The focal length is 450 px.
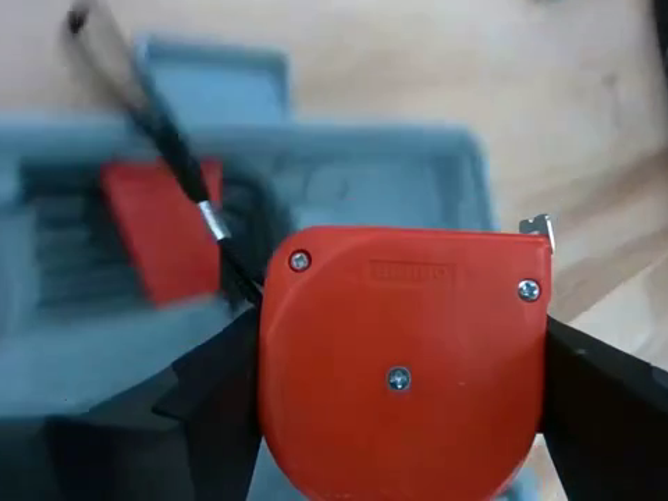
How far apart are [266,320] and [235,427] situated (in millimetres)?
21

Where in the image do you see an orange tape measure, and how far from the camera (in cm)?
(397, 354), 8.6 cm

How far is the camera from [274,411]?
0.087 meters

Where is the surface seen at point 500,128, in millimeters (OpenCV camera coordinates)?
(91, -66, 241)

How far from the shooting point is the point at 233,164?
0.136 m

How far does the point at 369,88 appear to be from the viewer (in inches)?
7.47

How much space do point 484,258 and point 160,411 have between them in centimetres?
6.3

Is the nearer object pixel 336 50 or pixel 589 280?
pixel 336 50

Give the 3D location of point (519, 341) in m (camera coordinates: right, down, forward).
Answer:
(0.036, 0.018, 0.086)

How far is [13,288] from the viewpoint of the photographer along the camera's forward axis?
106 millimetres

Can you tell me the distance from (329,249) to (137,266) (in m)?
0.057

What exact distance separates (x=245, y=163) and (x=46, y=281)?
0.199 feet

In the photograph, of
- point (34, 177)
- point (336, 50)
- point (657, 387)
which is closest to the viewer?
point (657, 387)

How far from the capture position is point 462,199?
19.1cm

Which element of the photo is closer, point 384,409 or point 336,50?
point 384,409

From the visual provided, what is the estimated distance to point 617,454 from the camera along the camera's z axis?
66 mm

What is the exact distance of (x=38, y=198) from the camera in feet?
0.357

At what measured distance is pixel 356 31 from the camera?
18.8 cm
